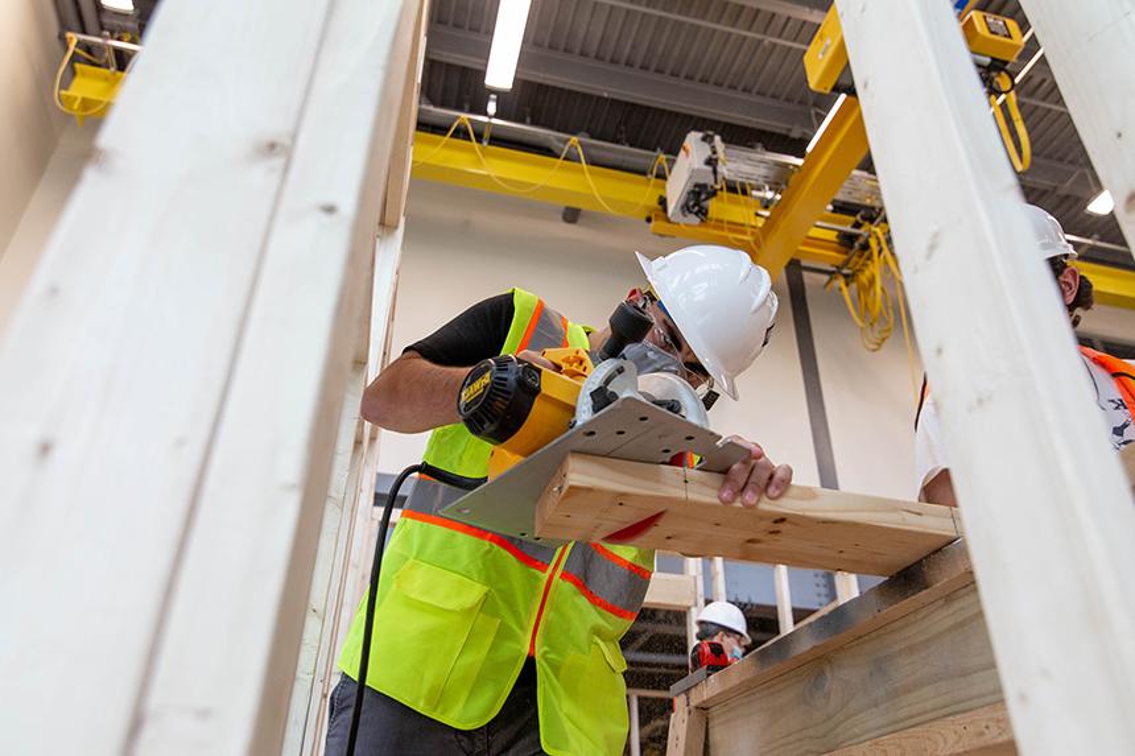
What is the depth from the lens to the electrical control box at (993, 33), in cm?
322.1
